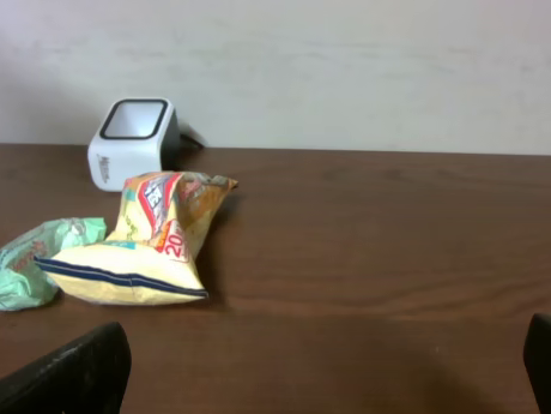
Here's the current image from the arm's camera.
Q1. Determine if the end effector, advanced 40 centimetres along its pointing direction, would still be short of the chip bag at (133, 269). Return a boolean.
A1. false

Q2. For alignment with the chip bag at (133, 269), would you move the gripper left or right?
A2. left

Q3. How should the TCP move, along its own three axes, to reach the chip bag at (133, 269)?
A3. 14.0 centimetres to the left, 8.6 centimetres down and 17.2 centimetres forward

